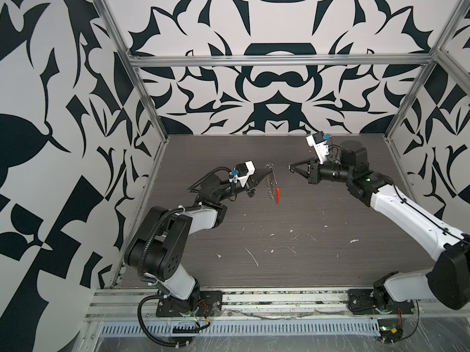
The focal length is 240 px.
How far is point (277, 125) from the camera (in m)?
1.252
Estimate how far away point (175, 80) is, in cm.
104.1
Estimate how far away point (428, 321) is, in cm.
72.6
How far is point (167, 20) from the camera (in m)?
0.858
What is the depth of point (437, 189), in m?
0.945
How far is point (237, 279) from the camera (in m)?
0.809
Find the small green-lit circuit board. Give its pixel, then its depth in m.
(390, 329), 0.717 m
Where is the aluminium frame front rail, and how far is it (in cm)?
(252, 304), 76.5 cm
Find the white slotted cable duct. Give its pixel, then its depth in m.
(315, 329), 0.714 m
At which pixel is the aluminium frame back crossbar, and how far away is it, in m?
(423, 60), 0.965 m
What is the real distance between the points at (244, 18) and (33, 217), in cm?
85.5
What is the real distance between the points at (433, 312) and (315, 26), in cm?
103.5
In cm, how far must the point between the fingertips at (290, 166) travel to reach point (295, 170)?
2.0
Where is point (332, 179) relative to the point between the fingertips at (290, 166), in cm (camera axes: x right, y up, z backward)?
11.0, -3.5, 7.9
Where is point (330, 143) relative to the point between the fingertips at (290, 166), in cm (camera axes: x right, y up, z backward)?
10.7, 6.9, 7.8
